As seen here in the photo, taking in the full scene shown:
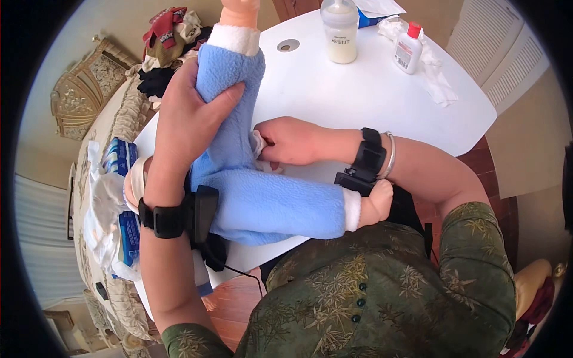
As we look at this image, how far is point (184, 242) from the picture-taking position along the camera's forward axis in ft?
0.608

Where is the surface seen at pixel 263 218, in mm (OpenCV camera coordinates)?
(-37, 34, 206)

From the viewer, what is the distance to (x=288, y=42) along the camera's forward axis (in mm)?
369

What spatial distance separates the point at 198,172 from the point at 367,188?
0.227 m

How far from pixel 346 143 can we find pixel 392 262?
16.4 centimetres

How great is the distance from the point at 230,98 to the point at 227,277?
31.1 cm

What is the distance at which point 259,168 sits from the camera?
0.895 ft

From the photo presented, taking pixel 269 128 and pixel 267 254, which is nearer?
pixel 269 128

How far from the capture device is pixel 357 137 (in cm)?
21.2

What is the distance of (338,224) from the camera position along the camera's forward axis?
0.197 meters

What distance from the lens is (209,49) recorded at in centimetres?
11.2

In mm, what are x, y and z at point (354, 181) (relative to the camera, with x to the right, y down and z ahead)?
(75, -8, 229)

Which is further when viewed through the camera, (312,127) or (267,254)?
(267,254)

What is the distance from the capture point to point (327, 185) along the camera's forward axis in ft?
0.701

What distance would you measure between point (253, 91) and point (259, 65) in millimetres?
40

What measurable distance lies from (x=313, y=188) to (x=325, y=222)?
0.136ft

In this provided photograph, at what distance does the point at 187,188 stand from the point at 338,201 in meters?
0.201

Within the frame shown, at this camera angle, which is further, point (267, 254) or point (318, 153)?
point (267, 254)

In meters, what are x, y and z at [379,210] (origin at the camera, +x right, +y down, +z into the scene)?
(0.099, 0.027, 0.206)

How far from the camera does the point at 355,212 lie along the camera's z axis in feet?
0.664

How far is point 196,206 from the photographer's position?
0.593 feet
